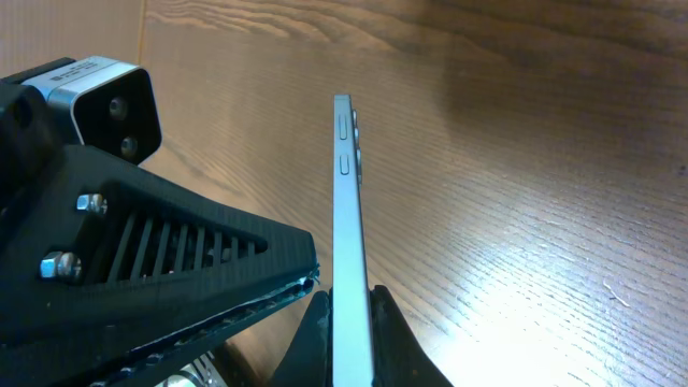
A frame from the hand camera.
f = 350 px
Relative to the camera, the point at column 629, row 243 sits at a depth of 169 millimeters.
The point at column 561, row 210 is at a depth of 189 millimeters.
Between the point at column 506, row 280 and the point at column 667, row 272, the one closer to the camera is the point at column 667, row 272.
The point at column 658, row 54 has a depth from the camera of 161 millimeters.
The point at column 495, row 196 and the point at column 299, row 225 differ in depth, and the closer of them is the point at column 495, row 196.
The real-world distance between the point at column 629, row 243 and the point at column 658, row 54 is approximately 90 millimeters.
